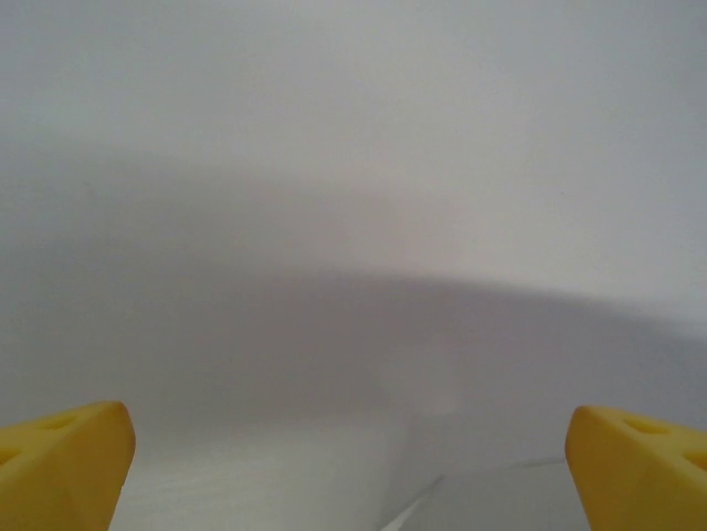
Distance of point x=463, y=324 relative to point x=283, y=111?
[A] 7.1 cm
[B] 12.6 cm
[B]

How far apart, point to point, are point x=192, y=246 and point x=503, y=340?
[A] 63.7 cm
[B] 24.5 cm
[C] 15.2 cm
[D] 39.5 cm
[C]

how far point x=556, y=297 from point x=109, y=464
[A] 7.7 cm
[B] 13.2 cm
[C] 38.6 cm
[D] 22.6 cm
[D]

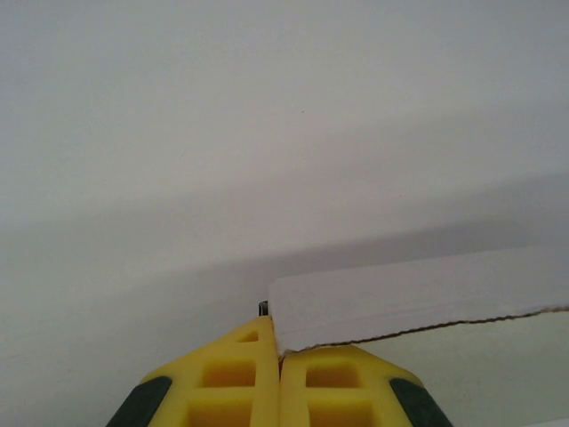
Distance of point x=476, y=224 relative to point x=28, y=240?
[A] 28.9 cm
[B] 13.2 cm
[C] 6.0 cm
[A]

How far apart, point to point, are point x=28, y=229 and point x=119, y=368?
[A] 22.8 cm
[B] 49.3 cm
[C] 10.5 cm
[C]

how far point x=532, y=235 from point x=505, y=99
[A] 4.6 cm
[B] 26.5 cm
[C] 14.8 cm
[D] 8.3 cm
[C]

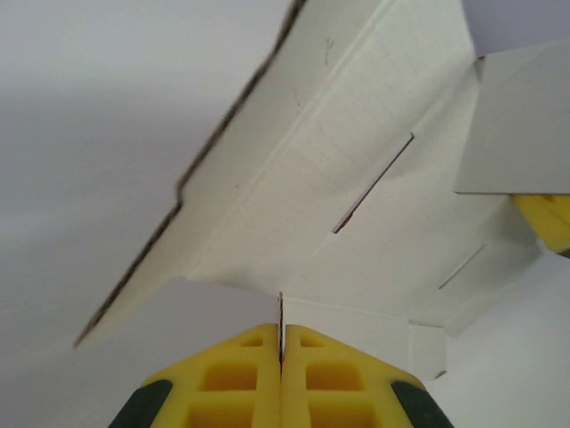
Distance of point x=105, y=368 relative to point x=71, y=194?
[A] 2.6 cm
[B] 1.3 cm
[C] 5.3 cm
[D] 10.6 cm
[D]

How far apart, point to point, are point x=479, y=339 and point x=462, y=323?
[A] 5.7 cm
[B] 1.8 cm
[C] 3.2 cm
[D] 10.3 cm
[C]

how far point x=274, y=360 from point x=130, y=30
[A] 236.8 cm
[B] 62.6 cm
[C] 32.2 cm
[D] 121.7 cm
[C]

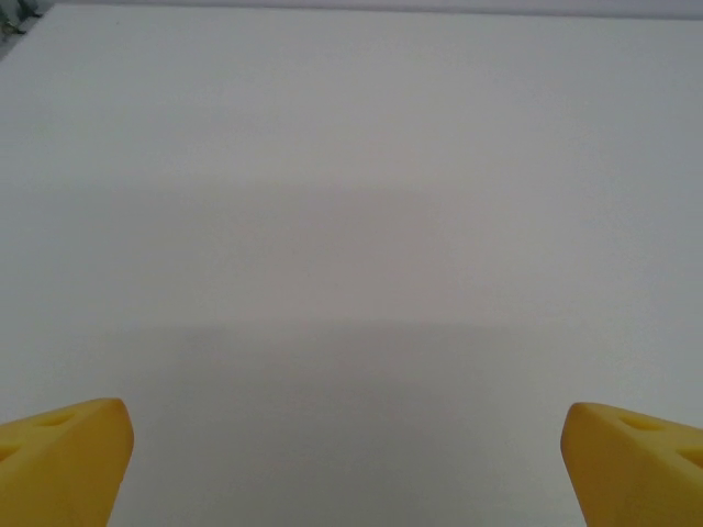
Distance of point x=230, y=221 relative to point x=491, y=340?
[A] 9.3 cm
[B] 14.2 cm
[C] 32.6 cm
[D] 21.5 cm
[B]

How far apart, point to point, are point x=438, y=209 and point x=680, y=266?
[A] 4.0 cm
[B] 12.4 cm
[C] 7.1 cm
[B]

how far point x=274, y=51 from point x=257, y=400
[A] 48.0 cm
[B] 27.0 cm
[B]

